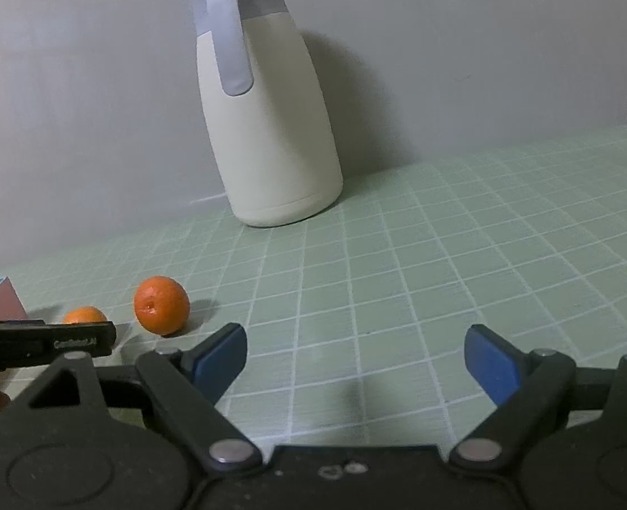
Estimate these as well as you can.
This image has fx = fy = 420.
[request] Pixel [615, 215] and pixel [30, 310]: which is further from the camera?
[reply] Looks like pixel [30, 310].
[request] Tell me the distance between the camera and pixel [264, 267]. In metres, please.
[reply] I'd estimate 0.357 m.
[request] In the actual world, pixel [221, 96] is how far from pixel [420, 291] in metres?
[reply] Straight line: 0.259 m.
[request] In this picture, how far from the camera is pixel [420, 291] in metres?
[reply] Roughly 0.267 m.
[request] Find the real distance, not the image one, between pixel [30, 310] and pixel [264, 267]. In metres, please.
[reply] Just about 0.297 m.
[request] In this image, which is closer: pixel [11, 192] or pixel [372, 293]?
[reply] It looks like pixel [372, 293] is nearer.
